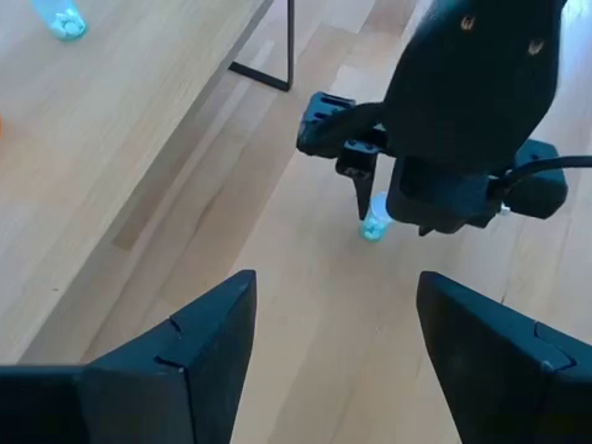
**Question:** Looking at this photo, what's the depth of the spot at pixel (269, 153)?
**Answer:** 41.7 cm

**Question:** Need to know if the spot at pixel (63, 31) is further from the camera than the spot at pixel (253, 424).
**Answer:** No

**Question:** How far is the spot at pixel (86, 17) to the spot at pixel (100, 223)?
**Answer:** 16.1 cm

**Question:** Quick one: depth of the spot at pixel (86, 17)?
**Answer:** 28.5 cm

